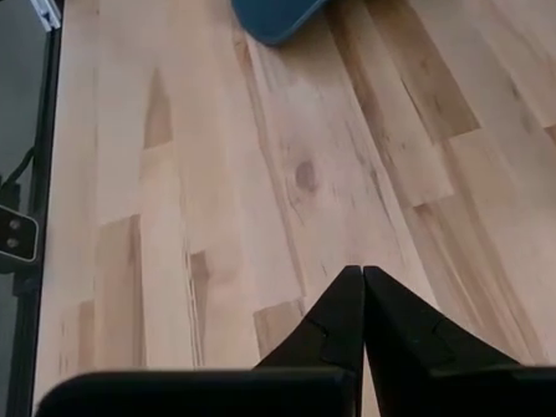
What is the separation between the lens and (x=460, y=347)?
5.9cm

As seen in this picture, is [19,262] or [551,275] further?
[19,262]

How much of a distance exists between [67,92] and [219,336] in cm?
34.9

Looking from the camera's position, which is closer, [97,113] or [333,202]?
[333,202]

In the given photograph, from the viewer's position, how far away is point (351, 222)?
12.45 inches

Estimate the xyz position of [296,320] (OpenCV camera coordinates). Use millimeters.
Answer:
(14, 82, 296)

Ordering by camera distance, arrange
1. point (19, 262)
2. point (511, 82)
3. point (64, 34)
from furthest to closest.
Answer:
1. point (64, 34)
2. point (19, 262)
3. point (511, 82)

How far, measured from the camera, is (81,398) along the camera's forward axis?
1.45 inches

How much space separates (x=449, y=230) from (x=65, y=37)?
1.703 feet

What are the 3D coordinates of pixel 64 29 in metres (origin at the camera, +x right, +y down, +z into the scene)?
(-0.270, -0.228, 0.550)

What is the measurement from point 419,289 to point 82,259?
290mm

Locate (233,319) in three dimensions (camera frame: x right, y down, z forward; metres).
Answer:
(-0.033, 0.084, 0.311)

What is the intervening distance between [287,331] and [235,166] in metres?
0.157

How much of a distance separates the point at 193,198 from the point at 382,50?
0.229 meters

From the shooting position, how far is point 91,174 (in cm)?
42.1

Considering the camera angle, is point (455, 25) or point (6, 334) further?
point (6, 334)

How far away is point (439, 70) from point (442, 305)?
216mm

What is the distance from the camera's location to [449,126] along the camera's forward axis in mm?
326

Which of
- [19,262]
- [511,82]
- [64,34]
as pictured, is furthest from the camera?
[64,34]

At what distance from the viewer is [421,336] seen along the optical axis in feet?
0.209

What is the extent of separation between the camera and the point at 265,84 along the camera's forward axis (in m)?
0.408

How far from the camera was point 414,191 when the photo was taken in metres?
0.311

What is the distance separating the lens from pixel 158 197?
0.384 meters
